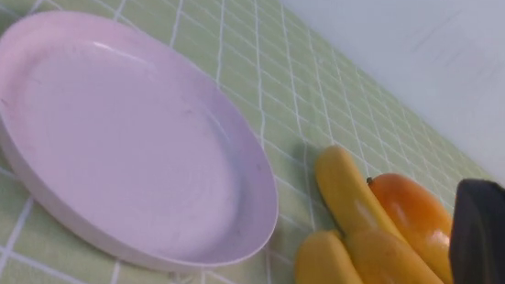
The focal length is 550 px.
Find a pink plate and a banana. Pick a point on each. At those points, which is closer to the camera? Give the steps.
Pink plate: pixel (128, 142), depth ~ 31.5 cm
Banana: pixel (346, 192), depth ~ 40.9 cm
Depths: 31.5 < 40.9
Closer: pink plate
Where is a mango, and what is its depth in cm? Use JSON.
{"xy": [412, 215], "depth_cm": 43.2}
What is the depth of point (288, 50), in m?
0.624
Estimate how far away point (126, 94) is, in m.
0.343
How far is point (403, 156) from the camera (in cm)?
65.1
